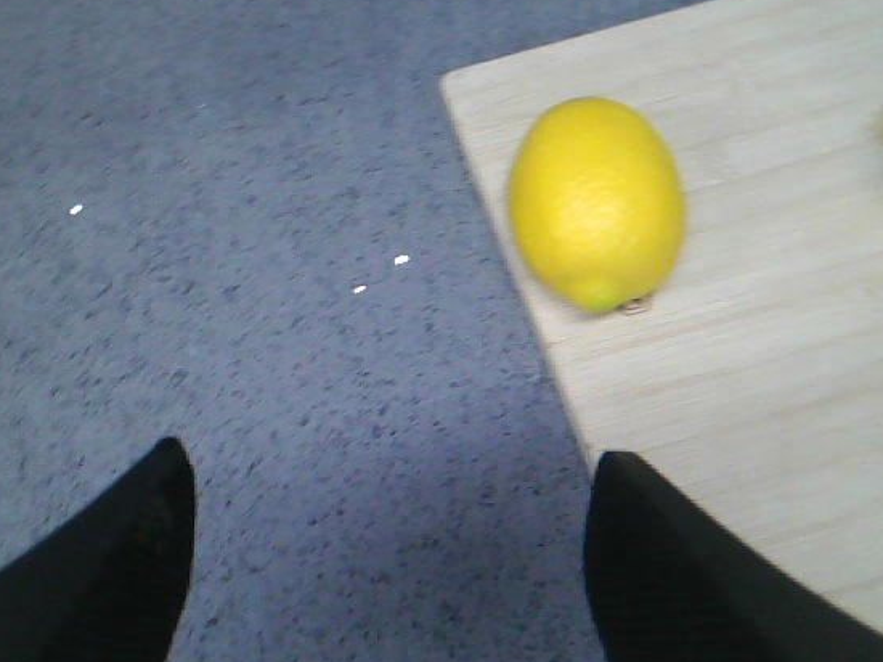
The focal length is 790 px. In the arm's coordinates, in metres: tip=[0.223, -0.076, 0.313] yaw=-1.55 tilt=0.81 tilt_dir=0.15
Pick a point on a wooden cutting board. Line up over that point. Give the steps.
Wooden cutting board: at (756, 386)
Going straight down, the gripper lands at: (443, 596)
Error right in the image ≈ 0.121 m
Error up in the image ≈ 0.076 m
Image right, in the arm's axes = (cos(yaw), sin(yaw)) = (cos(-1.55), sin(-1.55)) = (0.021, -1.000)
Image up, in the arm's axes = (-sin(yaw), cos(yaw)) = (1.000, 0.021)
Move = error right × image right + error up × image up = 0.121 × (0.021, -1.000) + 0.076 × (1.000, 0.021) = (0.079, -0.119) m
Target = tip + move = (0.223, -0.076) + (0.079, -0.119) = (0.302, -0.195) m
Length of the move = √(0.079² + (-0.119)²) = 0.143 m
Lined up before moving (within 0.02 m)? 0.143 ≥ 0.02, so no
